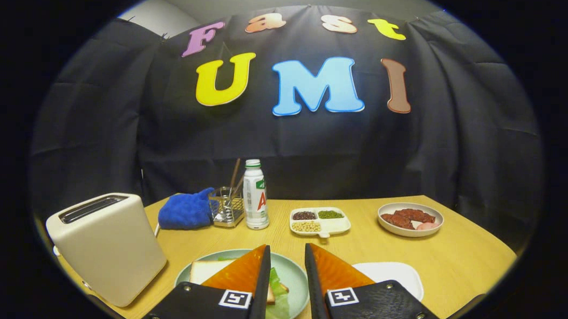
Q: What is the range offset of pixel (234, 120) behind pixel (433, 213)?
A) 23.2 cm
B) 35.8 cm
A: B)
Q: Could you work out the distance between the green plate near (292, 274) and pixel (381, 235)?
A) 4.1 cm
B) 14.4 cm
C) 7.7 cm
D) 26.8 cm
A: D)
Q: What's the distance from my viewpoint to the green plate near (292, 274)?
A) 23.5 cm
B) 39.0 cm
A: A)
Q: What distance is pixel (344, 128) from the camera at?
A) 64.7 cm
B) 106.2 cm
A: A)
